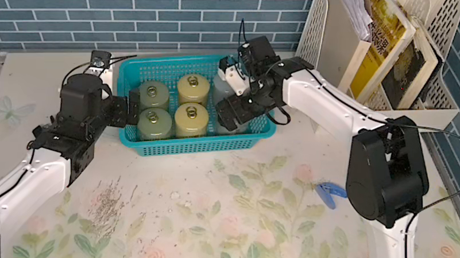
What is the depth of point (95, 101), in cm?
68.1
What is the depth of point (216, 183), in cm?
97.8
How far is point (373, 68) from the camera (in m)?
1.004
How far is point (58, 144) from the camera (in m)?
0.641
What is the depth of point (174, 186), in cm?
97.2
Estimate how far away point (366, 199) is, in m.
0.575
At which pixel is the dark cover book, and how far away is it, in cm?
(416, 61), 95.4 cm
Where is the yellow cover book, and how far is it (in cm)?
(391, 27), 94.6 cm
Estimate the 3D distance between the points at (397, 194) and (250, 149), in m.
0.457
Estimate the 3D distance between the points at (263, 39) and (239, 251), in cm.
43.8
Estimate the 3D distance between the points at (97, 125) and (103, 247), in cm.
30.9
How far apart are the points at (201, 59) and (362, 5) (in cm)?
39.2
